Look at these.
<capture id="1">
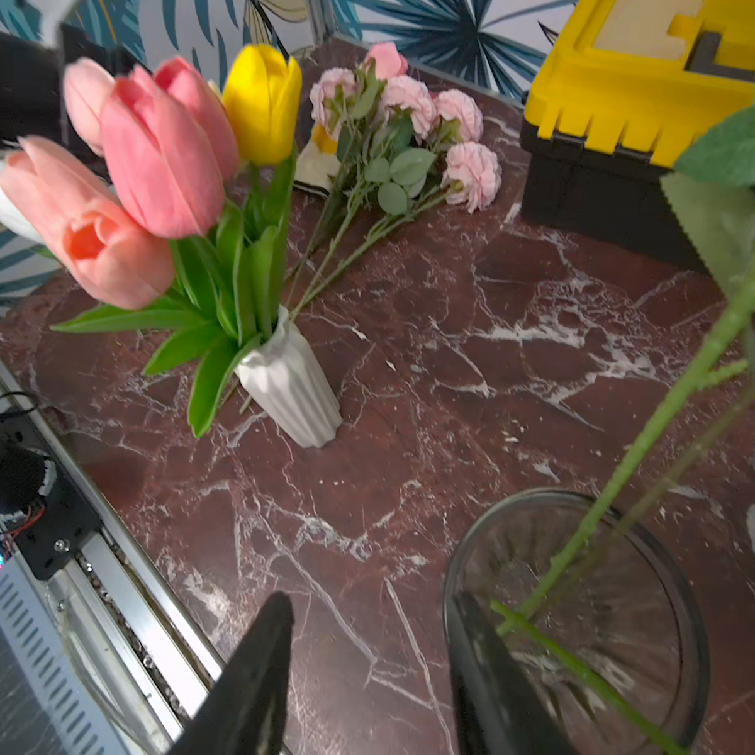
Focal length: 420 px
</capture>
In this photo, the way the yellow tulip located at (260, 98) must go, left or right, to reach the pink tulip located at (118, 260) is left.
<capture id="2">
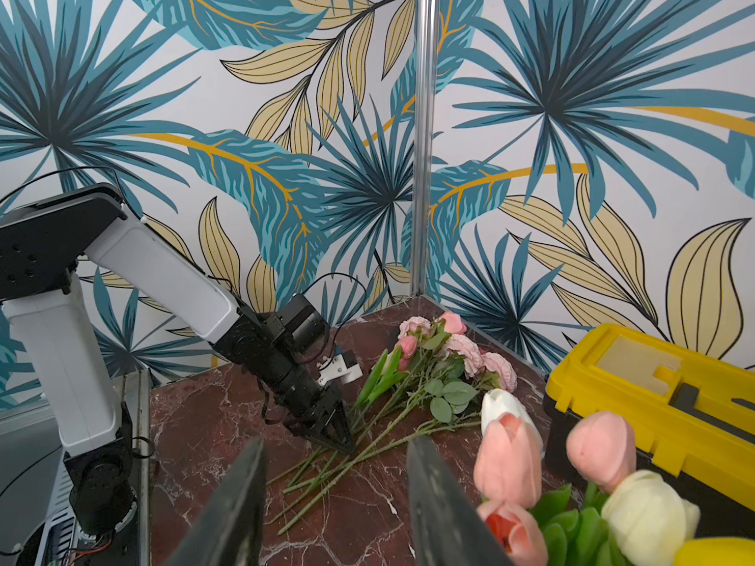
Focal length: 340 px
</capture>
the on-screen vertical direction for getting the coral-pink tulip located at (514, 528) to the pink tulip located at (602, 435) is up
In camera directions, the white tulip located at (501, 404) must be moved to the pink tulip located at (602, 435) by 50 mm right, 8 mm down and 26 mm back.
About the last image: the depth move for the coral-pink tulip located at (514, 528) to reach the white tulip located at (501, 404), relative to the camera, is farther
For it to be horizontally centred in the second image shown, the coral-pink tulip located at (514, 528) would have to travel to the left.
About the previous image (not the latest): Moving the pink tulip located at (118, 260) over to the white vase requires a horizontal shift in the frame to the right.
